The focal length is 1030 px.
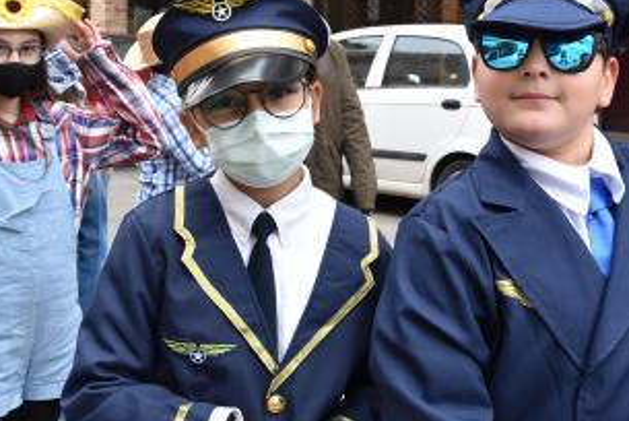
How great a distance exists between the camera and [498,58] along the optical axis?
4.98 ft

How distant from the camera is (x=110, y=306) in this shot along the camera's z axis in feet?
5.69

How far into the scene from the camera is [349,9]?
17.0 meters

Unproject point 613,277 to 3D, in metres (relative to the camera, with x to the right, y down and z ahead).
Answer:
(0.43, 0.10, 1.47)

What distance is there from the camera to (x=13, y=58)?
2741mm

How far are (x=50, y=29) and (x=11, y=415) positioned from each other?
103 cm

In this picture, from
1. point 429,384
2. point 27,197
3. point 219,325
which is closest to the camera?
point 429,384

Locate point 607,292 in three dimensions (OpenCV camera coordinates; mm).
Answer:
(419, 117, 1458)

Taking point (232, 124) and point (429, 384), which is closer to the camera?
point (429, 384)

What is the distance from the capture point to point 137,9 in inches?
812

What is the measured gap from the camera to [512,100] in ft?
4.97

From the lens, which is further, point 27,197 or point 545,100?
point 27,197

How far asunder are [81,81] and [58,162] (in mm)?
295

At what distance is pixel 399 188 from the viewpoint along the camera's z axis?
916 centimetres

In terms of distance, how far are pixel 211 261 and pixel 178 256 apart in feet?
0.19

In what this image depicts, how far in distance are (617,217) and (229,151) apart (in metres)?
0.66

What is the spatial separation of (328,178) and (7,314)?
197cm

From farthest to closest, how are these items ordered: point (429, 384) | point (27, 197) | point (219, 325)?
point (27, 197), point (219, 325), point (429, 384)

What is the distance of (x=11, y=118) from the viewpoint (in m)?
2.83

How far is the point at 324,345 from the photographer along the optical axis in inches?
67.7

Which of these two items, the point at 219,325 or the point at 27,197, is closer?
the point at 219,325

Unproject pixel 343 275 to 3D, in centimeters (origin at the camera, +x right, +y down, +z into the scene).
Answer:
(5, 11, 175)

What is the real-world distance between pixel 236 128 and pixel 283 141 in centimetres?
8
